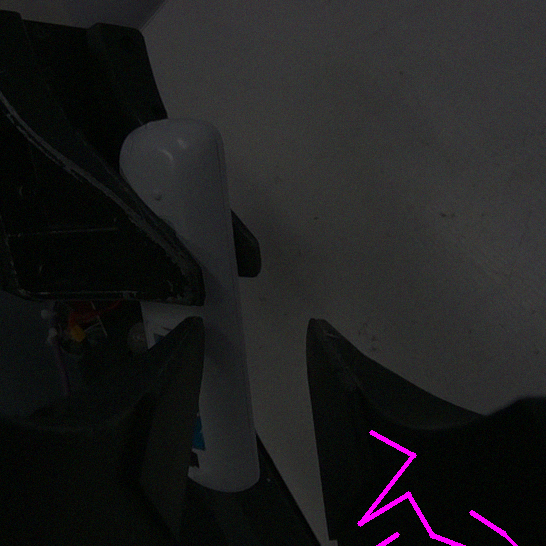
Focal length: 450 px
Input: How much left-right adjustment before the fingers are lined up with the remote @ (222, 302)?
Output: 1.1 cm left
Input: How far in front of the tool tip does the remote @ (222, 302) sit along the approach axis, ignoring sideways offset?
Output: 0.7 cm
